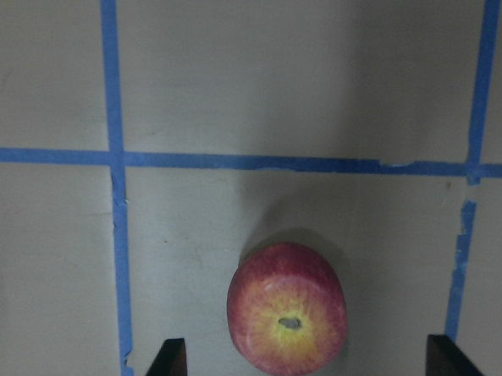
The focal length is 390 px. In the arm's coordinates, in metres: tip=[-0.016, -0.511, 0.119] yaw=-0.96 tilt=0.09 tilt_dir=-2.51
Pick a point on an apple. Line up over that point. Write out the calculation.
Apple: pixel (286, 306)
Where the gripper would land: (295, 284)
Offset right in the picture ≈ -0.006 m
Offset up in the picture ≈ -0.012 m
Picture right, in the arm's axes = (cos(yaw), sin(yaw)) = (cos(-0.96), sin(-0.96)) = (0.574, -0.819)
Picture up, in the arm's axes = (-sin(yaw), cos(yaw)) = (0.819, 0.574)
Move = offset right × picture right + offset up × picture up = -0.006 × (0.574, -0.819) + (-0.012) × (0.819, 0.574) = (-0.013, -0.002) m
Target = tip + move = (-0.016, -0.511) + (-0.013, -0.002) = (-0.029, -0.513) m
Length of the move = √((-0.013)² + (-0.002)²) = 0.013 m
Lined up before moving (within 0.02 m)? 0.013 < 0.02, so yes
